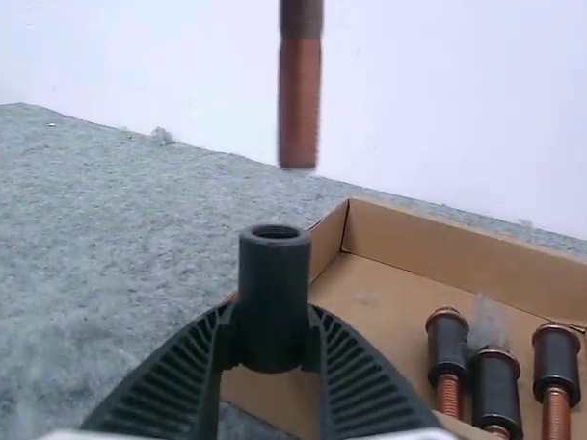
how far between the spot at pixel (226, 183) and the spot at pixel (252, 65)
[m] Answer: 0.131 m
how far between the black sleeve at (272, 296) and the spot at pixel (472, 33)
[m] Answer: 0.332 m
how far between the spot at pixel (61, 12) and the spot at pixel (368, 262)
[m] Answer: 0.505 m
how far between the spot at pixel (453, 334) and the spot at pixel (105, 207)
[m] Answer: 0.270 m
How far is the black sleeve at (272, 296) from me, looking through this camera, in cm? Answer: 11.3 cm
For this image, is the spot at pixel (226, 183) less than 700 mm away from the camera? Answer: Yes
